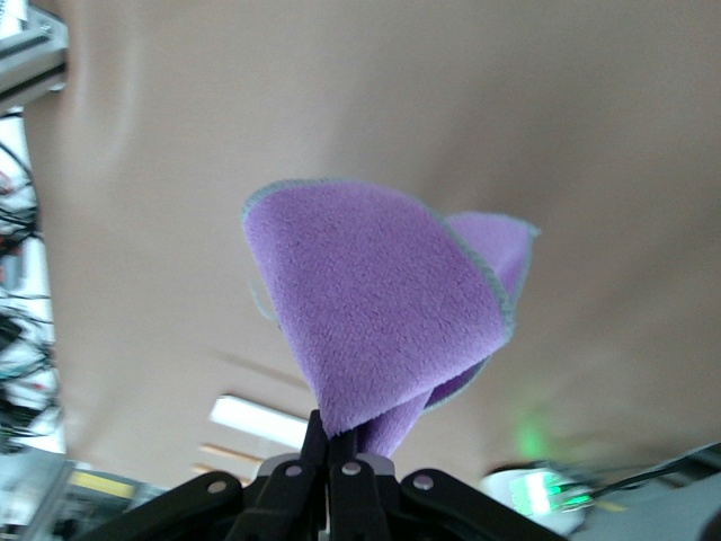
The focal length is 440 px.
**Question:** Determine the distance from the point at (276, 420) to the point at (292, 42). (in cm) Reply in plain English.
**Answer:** In the real scene, the point at (276, 420) and the point at (292, 42) are separated by 65.3 cm, point to point.

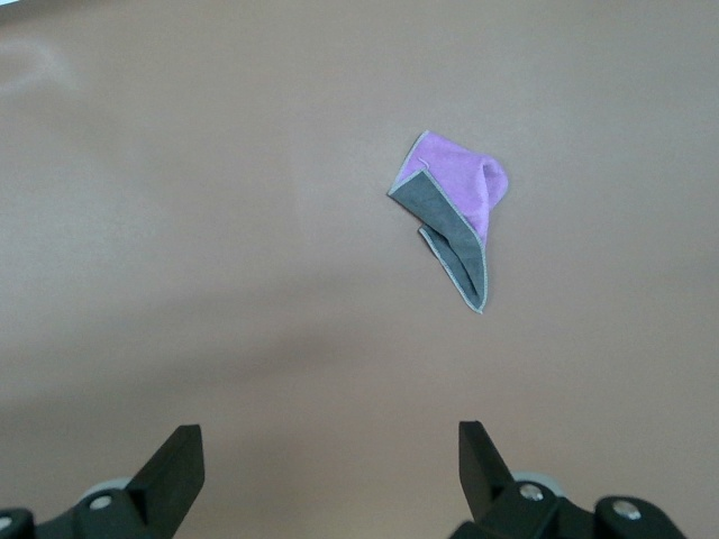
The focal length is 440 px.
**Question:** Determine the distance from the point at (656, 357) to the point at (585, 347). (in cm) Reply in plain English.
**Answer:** In the real scene, the point at (656, 357) and the point at (585, 347) are separated by 10.6 cm, point to point.

